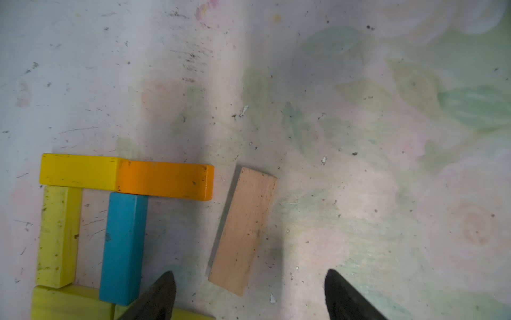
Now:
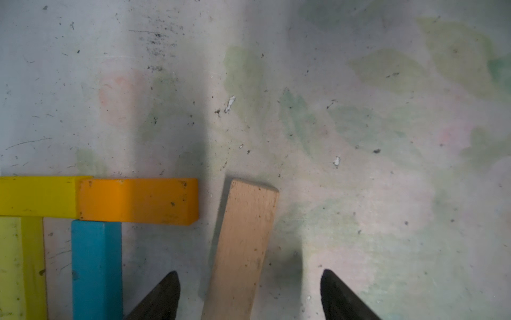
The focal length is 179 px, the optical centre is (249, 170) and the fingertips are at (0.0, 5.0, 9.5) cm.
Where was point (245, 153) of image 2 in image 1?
[253, 148]
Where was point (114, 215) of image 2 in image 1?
[146, 189]
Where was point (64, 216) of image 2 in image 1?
[104, 188]
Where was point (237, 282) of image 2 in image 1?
[240, 247]
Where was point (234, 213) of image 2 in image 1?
[242, 192]
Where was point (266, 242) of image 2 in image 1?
[265, 217]
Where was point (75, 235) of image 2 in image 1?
[112, 204]
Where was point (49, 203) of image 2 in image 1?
[93, 177]
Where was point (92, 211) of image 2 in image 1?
[128, 185]
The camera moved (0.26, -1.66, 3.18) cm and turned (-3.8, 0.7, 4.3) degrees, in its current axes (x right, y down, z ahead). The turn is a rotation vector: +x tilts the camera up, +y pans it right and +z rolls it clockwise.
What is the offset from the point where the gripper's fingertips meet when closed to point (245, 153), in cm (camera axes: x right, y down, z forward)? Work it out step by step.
In image 1: (253, 148)
Lens distortion: small
Corrected for the turn = (253, 148) rotated by (3.8, -0.7, -4.3) degrees = (249, 136)
Shift in y = 136 - 153 = -17 px
Pixels from centre = 136 - 170 = -34 px
Depth = (focal length * move down - pixels from centre * move ahead) / shift = (179 * (-1.66) - (-34) * 3.18) / (-17) = (-297.14 - (-108.12)) / (-17) = -189.02 / (-17) = 11.1 cm
Right of the camera = (x - centre x) * depth / focal length = (245 - 249) * 11.1 / 179 = -0.2 cm
Down from the camera = (y - centre y) * depth / focal length = (153 - 170) * 11.1 / 179 = -1.1 cm
Offset = (right, down, depth) - fingertips = (-0.2, -1.1, 11.1) - (0.0, 5.0, 9.5) = (-0.2, -6.1, 1.6) cm
Between the fingers? no
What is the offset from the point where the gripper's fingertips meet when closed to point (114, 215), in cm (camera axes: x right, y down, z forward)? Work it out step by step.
In image 1: (146, 189)
Lens distortion: small
Corrected for the turn = (146, 189) rotated by (3.8, -0.7, -4.3) degrees = (145, 185)
Shift in x = 145 - 114 = 31 px
Pixels from centre = 145 - 249 = -104 px
Depth = (focal length * move right - pixels from centre * move ahead) / shift = (179 * 0.26 - (-104) * 3.18) / 31 = (46.54 - (-330.72)) / 31 = 377.26 / 31 = 12.2 cm
Right of the camera ~ -9.2 cm
Down from the camera ~ 2.8 cm
Offset = (right, down, depth) - fingertips = (-9.2, 2.8, 12.2) - (0.0, 5.0, 9.5) = (-9.2, -2.2, 2.7) cm
Between the fingers? no
